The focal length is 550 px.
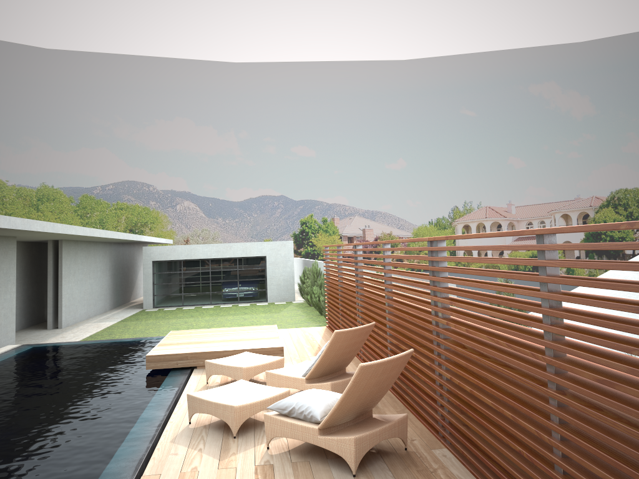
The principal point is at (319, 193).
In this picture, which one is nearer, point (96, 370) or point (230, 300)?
point (96, 370)

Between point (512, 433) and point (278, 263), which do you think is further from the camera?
point (278, 263)

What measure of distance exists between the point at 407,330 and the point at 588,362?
120 inches

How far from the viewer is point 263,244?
83.7 feet

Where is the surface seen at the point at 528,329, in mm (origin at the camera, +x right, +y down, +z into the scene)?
(1275, 829, 3368)

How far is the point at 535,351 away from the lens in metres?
3.11

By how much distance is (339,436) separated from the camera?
13.8 ft

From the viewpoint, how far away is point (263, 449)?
469cm

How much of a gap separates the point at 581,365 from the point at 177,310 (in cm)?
2219

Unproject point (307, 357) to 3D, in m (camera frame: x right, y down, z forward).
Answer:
(-0.18, 2.56, 8.62)

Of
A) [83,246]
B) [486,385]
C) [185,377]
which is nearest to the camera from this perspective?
[486,385]

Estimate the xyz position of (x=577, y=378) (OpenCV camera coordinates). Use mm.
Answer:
(1311, 944, 2802)

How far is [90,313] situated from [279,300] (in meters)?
8.02

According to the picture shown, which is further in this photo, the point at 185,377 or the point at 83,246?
the point at 83,246

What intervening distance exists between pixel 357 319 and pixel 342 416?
3.91 metres

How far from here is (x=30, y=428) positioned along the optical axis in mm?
5565

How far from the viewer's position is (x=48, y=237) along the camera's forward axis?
648 inches

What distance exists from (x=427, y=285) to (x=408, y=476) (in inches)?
61.3

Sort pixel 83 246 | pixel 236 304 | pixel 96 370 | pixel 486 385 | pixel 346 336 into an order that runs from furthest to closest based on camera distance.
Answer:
pixel 236 304
pixel 83 246
pixel 96 370
pixel 346 336
pixel 486 385

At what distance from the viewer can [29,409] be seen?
6.29 metres

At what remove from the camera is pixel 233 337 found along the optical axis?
938 centimetres

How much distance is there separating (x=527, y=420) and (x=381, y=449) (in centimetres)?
171

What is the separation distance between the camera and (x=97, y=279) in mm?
22803
